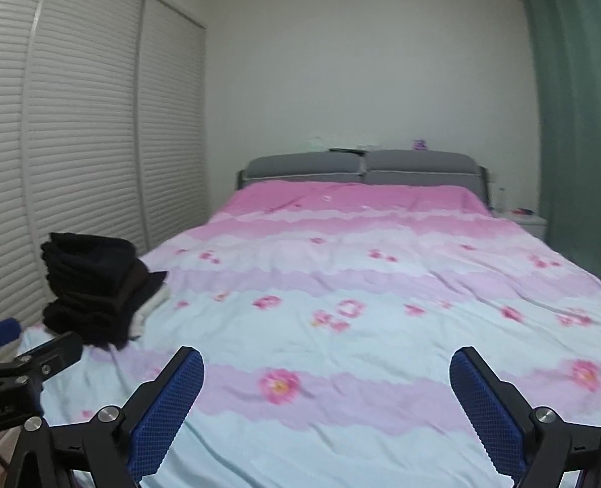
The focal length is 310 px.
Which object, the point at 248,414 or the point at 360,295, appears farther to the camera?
the point at 360,295

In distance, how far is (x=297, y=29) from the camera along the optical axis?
7.393 feet

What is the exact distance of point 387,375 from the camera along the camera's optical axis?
1.657 ft

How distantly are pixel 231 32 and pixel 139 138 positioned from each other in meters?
1.426

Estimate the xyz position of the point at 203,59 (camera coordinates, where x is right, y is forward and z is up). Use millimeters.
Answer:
(-940, 2446, 1729)

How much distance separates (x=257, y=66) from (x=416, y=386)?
271.5 centimetres

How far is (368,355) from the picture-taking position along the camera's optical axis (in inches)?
21.64

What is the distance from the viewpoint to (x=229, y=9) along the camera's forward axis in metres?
2.273

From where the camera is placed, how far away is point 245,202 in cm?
185.7

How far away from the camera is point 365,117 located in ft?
7.721

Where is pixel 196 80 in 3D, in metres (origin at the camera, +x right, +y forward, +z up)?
(-0.954, 2.399, 1.466)

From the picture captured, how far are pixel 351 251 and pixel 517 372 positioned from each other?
64.3 centimetres

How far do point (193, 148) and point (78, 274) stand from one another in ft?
7.065

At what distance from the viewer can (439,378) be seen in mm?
481

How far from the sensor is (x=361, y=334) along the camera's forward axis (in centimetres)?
59.7

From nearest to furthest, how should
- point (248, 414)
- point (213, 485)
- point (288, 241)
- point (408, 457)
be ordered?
1. point (213, 485)
2. point (408, 457)
3. point (248, 414)
4. point (288, 241)

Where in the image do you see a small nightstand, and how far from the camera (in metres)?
[525,219], 2.051 metres

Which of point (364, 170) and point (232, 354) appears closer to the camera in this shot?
point (232, 354)
